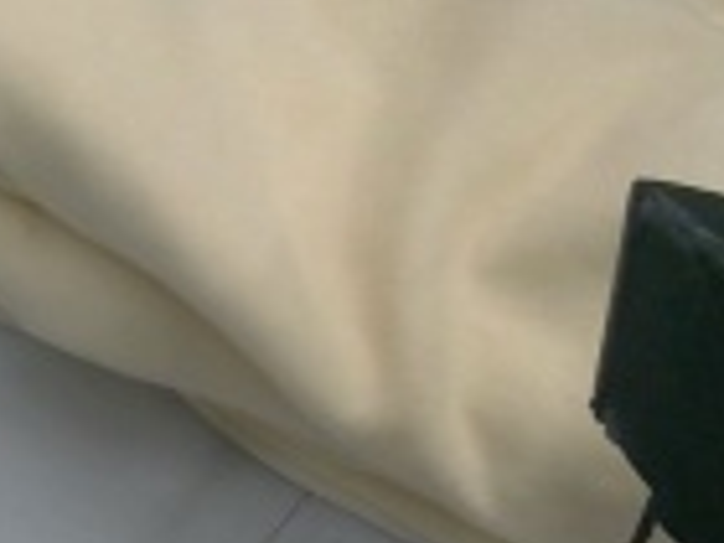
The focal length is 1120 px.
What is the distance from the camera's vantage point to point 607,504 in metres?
0.137

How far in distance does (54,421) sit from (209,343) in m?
0.039

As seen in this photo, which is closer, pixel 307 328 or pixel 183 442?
pixel 307 328

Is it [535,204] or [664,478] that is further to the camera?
[535,204]

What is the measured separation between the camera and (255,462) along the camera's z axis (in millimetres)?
190

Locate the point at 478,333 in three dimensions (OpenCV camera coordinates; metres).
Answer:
(0.014, 0.008, 0.140)

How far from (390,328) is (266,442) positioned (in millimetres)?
49

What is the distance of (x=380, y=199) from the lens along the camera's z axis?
0.501ft

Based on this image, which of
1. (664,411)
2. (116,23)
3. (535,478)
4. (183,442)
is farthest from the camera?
(183,442)

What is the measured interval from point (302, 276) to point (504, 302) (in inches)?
1.00

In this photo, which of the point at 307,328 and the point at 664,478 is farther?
the point at 307,328

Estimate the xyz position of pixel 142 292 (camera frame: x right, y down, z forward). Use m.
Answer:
(-0.032, 0.003, 0.160)

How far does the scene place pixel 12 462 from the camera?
6.91 inches

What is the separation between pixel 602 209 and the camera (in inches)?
5.69

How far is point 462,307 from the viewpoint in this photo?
14.1 cm

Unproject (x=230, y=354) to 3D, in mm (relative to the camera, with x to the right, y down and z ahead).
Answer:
(-19, 12, 160)

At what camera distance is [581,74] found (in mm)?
158

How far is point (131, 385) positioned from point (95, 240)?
0.041m

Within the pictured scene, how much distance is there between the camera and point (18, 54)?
0.496 feet

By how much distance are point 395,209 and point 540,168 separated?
19mm

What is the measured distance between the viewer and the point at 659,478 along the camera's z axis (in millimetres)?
107

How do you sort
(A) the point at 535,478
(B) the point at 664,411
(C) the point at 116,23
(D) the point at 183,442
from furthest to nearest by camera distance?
(D) the point at 183,442
(C) the point at 116,23
(A) the point at 535,478
(B) the point at 664,411
